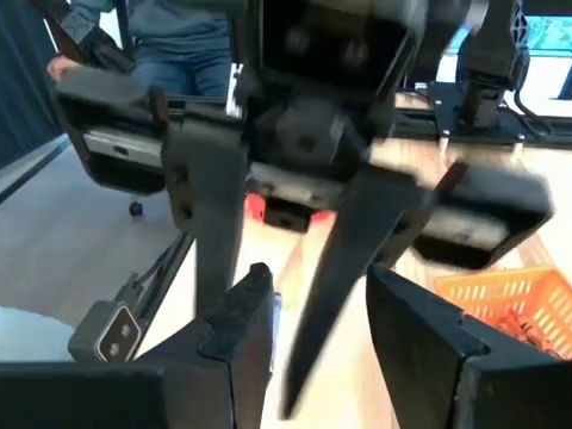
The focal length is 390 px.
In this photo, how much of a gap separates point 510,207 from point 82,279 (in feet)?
5.34

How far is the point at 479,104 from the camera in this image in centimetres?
56.7

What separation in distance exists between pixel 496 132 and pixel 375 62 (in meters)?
0.54

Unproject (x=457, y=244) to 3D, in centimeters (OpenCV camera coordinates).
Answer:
(7.7, 1.4, 17.2)

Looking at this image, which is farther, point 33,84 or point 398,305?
point 33,84

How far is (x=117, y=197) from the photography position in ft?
6.22

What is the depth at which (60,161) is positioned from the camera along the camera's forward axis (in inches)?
85.49

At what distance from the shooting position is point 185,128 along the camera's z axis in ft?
0.42

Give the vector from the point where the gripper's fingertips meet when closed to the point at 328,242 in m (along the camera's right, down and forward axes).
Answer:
(0.003, -0.009, 0.021)

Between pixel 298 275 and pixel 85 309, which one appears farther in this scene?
pixel 85 309

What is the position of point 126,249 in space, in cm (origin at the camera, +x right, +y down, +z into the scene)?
(-66.6, 14.7, 161.6)

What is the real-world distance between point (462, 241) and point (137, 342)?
287mm

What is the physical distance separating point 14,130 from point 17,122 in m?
0.05

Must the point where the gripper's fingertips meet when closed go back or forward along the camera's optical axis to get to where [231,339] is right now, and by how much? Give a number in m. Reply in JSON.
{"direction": "back", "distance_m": 0.045}

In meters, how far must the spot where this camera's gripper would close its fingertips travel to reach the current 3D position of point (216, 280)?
0.04

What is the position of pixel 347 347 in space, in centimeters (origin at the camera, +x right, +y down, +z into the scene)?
(5.4, 11.7, 33.9)

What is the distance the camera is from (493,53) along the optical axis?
510 mm

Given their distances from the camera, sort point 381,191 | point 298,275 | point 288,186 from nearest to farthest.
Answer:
1. point 381,191
2. point 288,186
3. point 298,275

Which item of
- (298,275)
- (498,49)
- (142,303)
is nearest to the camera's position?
(142,303)

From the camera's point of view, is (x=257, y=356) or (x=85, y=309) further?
(x=85, y=309)

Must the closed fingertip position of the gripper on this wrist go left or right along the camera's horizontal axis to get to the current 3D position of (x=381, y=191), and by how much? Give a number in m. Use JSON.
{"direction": "right", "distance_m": 0.021}

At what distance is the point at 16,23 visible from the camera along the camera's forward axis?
1940mm

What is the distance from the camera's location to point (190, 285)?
15.61 inches

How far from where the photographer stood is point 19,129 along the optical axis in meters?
2.13

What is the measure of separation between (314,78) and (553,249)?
1.350 ft

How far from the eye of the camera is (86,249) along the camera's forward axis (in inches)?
63.92

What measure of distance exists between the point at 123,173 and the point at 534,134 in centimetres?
61.0
